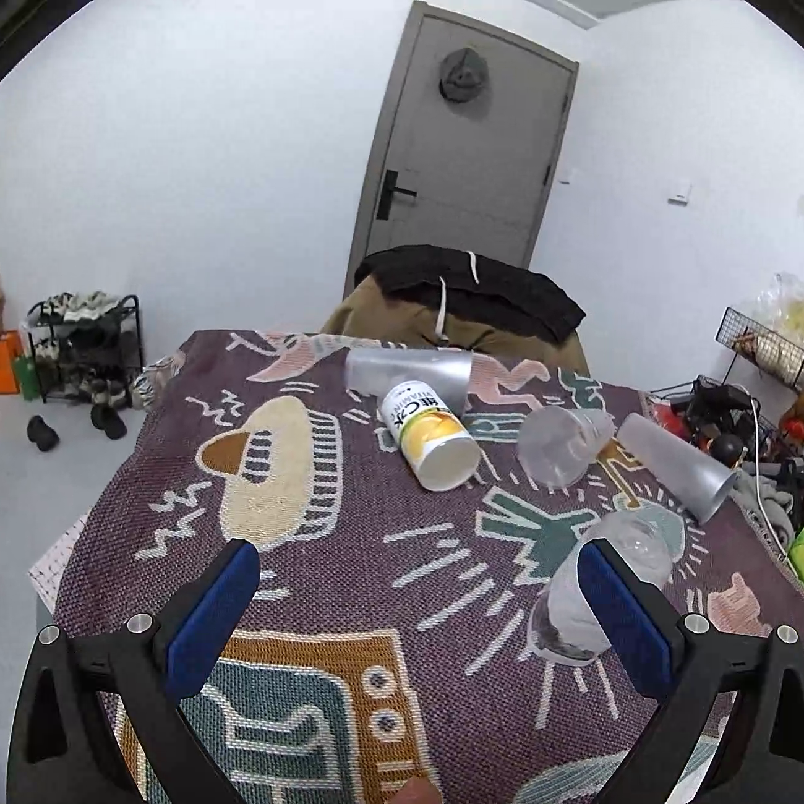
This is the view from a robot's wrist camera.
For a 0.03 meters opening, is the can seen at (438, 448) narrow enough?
no
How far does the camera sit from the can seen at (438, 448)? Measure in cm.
Along the camera's viewing axis, the can seen at (438, 448) is 32.2 centimeters out.
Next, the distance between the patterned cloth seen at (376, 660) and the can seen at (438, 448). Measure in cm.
Measured in 3D, the distance from the patterned cloth seen at (376, 660) to the can seen at (438, 448) is 17.9 centimeters.
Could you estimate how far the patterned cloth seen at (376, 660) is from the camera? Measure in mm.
From the viewpoint of this photo, the patterned cloth seen at (376, 660) is 204 millimeters away.
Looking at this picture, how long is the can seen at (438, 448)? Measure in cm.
At its longest, the can seen at (438, 448) measures roughly 11.9 centimeters.
